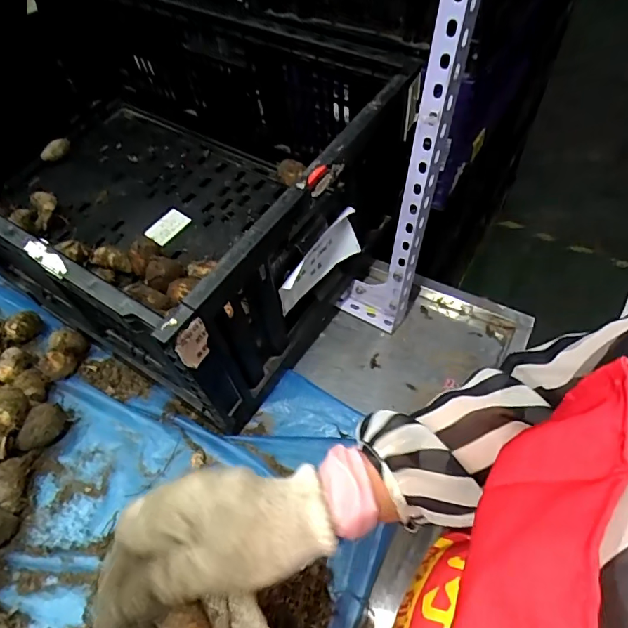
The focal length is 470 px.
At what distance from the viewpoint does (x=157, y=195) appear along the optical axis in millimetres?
724

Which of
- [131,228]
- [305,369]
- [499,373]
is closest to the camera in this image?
[499,373]

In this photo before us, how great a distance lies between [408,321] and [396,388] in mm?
102

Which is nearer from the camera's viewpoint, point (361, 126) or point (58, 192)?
point (361, 126)

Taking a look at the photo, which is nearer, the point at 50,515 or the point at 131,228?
the point at 50,515

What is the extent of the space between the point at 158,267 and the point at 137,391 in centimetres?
15.3

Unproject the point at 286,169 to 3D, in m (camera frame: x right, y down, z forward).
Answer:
(-0.039, -0.207, 0.681)

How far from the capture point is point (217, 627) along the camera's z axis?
11.05 inches

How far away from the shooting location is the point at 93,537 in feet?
1.499

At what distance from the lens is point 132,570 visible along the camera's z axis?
269 mm

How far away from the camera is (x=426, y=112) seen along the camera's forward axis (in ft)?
1.425

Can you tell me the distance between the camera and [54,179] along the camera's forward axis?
0.757 m

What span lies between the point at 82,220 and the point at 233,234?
0.776 ft

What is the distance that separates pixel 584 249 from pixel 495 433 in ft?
5.614

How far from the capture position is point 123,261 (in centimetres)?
63.5

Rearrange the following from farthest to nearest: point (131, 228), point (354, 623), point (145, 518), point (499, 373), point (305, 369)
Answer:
point (131, 228), point (305, 369), point (354, 623), point (499, 373), point (145, 518)

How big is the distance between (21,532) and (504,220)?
68.68 inches

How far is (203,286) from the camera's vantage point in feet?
1.184

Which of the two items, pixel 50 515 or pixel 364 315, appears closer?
pixel 50 515

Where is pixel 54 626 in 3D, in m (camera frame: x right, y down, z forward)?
(-0.226, 0.272, 0.413)

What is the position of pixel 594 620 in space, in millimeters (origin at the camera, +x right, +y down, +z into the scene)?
(92, 100, 155)

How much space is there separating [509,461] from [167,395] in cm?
39.8

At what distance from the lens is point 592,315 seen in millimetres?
1674
